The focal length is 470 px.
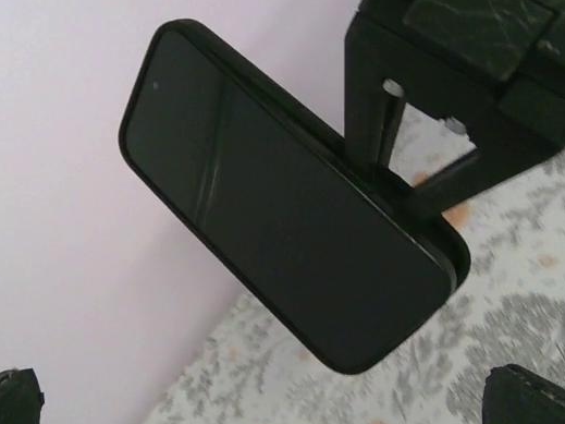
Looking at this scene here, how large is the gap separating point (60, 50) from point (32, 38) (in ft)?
0.071

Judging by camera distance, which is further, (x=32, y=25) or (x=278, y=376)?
(x=278, y=376)

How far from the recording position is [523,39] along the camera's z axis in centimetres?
9.9

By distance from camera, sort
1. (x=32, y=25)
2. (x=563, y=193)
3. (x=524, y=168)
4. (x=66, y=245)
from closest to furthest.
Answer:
1. (x=524, y=168)
2. (x=32, y=25)
3. (x=563, y=193)
4. (x=66, y=245)

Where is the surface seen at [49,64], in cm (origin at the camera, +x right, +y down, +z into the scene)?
(-18.5, -11.7, 36.4)

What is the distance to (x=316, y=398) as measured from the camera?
15.49 inches

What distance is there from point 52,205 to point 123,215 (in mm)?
64

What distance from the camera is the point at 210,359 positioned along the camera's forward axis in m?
0.493

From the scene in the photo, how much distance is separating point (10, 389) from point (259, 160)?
11.9 cm

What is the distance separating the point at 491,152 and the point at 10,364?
43.9 cm

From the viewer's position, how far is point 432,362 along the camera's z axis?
35.6cm

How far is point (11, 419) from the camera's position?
81 millimetres

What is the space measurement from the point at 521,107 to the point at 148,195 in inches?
14.88

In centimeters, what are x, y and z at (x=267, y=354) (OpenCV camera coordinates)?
(-1.5, 13.8, 45.2)

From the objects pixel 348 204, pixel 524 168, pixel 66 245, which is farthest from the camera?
pixel 66 245

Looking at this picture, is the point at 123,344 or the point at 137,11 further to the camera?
the point at 123,344

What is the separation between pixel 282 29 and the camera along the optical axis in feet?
1.564

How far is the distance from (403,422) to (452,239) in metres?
0.227

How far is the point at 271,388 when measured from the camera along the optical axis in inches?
16.76

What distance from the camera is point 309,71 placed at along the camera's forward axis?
51.0cm

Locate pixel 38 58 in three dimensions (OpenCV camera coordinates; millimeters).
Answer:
(-191, -120, 358)

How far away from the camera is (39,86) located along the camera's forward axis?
0.364 metres
